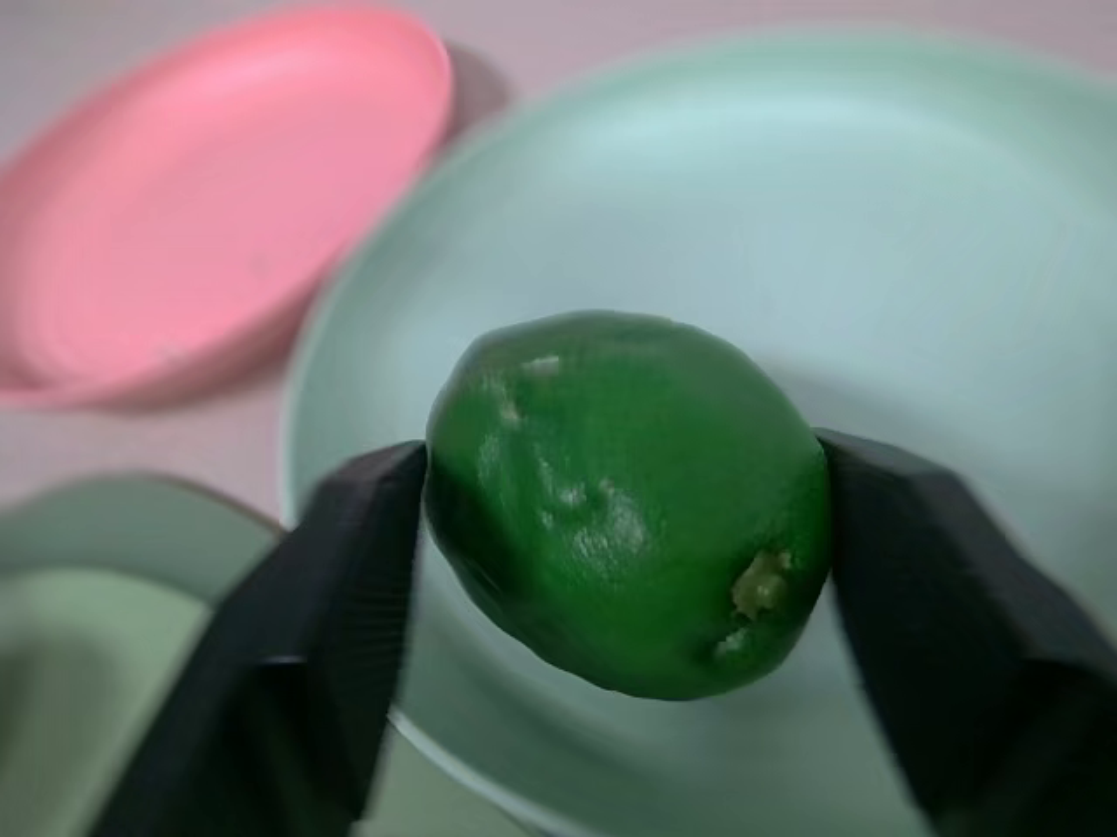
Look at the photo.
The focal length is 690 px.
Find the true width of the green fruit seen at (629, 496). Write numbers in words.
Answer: Fifty-nine millimetres
